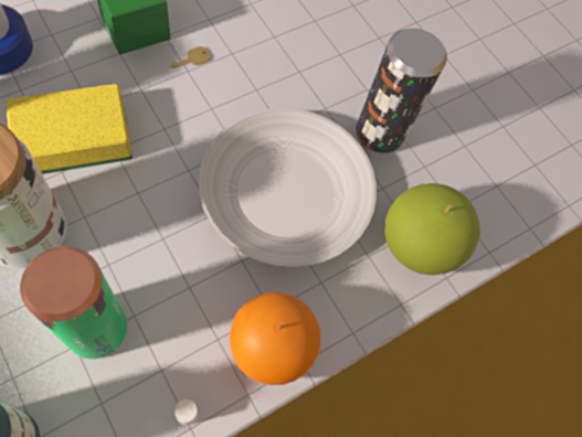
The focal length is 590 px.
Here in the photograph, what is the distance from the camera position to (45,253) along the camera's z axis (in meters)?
0.40

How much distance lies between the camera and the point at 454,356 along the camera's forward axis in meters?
1.46

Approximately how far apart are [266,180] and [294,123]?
0.07 metres

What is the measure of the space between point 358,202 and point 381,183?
1.79 inches

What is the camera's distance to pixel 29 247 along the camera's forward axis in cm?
48.9

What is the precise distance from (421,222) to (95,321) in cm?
27.5

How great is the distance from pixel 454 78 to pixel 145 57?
0.34m

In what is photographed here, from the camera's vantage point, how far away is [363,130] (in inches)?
23.60

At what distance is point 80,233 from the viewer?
54.5 centimetres

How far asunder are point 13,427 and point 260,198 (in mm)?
287

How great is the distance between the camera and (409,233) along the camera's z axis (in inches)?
20.18

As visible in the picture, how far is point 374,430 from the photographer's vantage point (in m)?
1.36

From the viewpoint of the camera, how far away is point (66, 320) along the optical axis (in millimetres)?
384

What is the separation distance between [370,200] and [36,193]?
29.5 centimetres

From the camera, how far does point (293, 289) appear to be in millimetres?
546

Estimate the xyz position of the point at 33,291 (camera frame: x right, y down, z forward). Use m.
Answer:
(-0.169, 0.048, 0.384)

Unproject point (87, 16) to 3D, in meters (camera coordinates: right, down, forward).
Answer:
(-0.225, -0.225, 0.650)

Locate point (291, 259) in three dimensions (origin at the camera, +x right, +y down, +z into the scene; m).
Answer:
(0.000, 0.037, 0.535)
